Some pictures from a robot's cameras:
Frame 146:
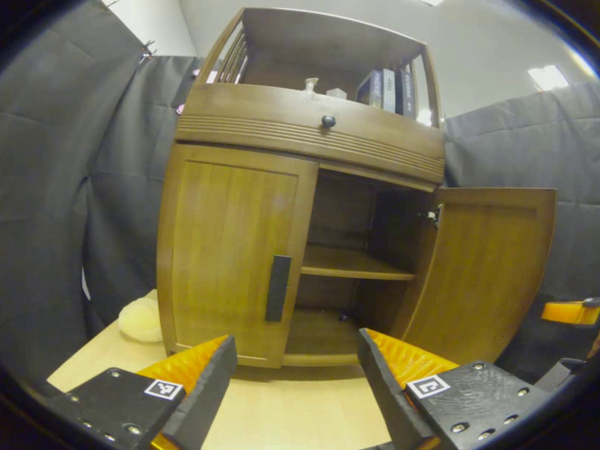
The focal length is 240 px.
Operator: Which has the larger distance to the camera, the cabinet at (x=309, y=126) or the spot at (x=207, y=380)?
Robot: The cabinet at (x=309, y=126) is further away.
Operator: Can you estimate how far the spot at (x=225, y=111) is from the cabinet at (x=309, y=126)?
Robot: Best guess: 13.2 cm.
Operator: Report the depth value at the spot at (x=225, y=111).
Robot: Looks like 30.0 cm.
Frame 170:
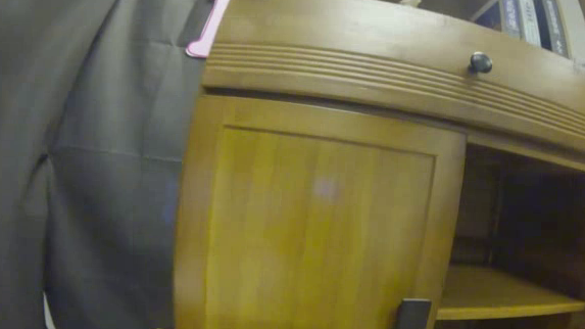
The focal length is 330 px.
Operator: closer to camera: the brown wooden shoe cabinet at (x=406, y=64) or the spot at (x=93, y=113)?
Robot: The brown wooden shoe cabinet at (x=406, y=64), I think.
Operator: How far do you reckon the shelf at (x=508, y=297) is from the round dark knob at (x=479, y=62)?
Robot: Around 36.9 cm, point to point.
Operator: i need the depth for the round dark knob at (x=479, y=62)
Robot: That's 31.1 cm.
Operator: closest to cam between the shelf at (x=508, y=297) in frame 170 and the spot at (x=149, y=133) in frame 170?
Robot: It's the shelf at (x=508, y=297) in frame 170.
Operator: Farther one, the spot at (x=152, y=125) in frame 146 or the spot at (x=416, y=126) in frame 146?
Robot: The spot at (x=152, y=125) in frame 146 is deeper.
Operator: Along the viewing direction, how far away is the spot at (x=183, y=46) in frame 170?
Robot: The depth is 94.9 cm.
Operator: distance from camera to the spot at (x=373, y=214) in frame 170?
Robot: 32.0 cm.
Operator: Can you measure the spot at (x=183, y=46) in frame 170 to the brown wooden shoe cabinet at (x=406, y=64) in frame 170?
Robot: roughly 83.9 cm
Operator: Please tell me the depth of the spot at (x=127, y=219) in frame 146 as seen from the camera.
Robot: The camera is 82.1 cm from the spot at (x=127, y=219) in frame 146.
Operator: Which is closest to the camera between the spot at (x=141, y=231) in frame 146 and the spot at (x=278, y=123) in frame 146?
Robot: The nearer one is the spot at (x=278, y=123) in frame 146.
